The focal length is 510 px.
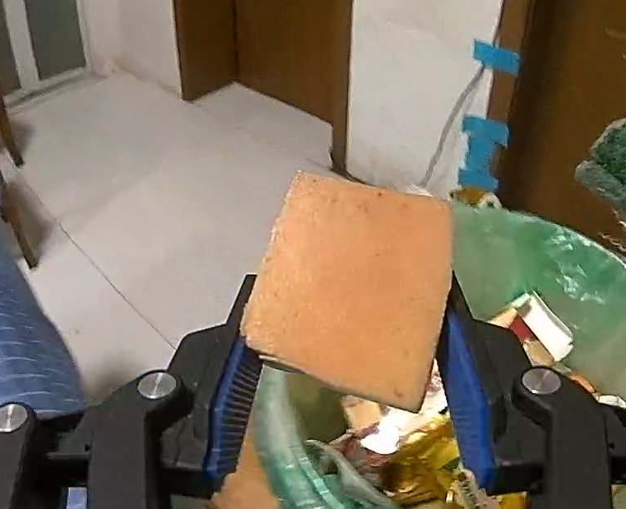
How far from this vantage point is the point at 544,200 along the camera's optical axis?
4.672 ft

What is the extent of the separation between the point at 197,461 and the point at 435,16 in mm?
1253

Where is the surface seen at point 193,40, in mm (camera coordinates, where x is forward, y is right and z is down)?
(1913, -507, -863)

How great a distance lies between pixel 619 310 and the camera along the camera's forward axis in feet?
0.996

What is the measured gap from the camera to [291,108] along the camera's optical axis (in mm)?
2004

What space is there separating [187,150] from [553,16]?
130.2 centimetres

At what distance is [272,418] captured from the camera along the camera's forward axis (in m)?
0.235

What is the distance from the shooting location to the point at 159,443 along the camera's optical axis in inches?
2.91

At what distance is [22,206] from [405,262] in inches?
68.02

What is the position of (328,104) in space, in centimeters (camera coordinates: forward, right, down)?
(187.7, 5.7, -57.4)

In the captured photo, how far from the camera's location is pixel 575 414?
71mm

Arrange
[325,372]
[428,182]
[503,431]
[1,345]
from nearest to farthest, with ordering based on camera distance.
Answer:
[503,431], [325,372], [1,345], [428,182]

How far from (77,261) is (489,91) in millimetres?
1202

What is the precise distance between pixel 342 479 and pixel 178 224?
1347 mm

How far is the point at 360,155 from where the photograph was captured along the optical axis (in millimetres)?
1553

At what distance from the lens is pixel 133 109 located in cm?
202.1

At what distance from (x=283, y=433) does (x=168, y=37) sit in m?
2.069

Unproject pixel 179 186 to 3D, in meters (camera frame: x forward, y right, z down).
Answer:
(1.619, -0.441, -0.215)

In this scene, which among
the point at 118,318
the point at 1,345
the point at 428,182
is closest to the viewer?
the point at 1,345

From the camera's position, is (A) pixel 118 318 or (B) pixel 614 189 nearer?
(B) pixel 614 189

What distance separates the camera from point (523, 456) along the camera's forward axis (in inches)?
2.71

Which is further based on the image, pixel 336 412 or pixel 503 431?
pixel 336 412

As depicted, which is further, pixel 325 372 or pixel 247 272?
pixel 247 272
